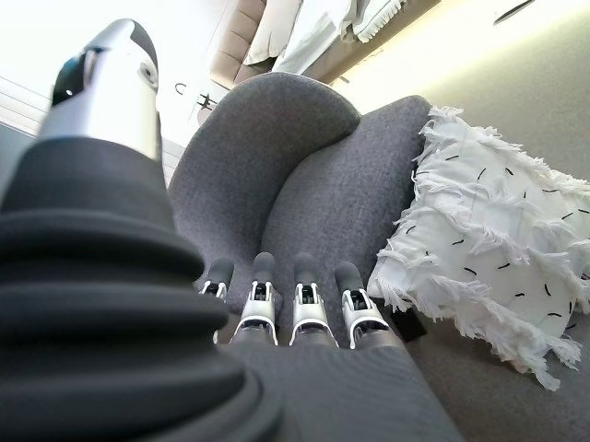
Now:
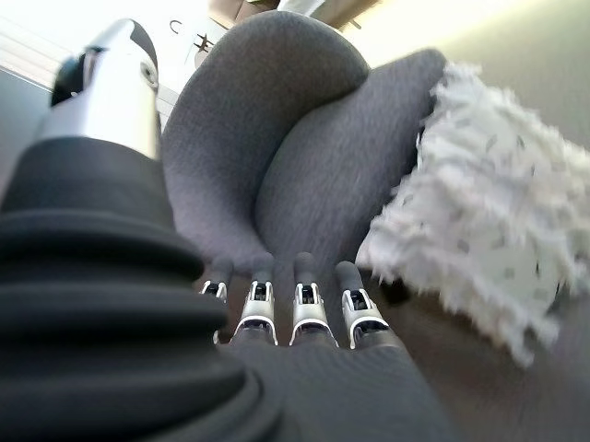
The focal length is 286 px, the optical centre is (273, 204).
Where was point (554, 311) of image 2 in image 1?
[570, 335]
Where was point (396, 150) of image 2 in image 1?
[393, 185]
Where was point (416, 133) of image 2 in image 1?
[410, 169]
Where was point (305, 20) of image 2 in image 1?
[300, 79]
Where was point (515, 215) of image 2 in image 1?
[516, 238]
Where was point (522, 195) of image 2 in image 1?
[518, 219]
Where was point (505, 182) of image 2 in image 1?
[500, 208]
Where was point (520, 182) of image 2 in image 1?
[515, 207]
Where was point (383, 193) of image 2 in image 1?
[385, 226]
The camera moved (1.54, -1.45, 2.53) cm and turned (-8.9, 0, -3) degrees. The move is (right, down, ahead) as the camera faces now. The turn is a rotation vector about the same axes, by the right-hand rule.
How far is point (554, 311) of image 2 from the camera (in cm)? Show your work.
Match in image 1: (570, 335)
Lens distortion: too large to triangulate
Depth by eye: about 50.8 cm
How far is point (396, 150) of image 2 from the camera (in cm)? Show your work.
Match in image 1: (393, 185)
Lens distortion: small
Corrected for the turn = (393, 185) rotated by (8.9, 0, 3) degrees = (398, 146)
Shift in y = 146 - 150 = -4 px, too small to triangulate
Depth by eye: about 55.9 cm
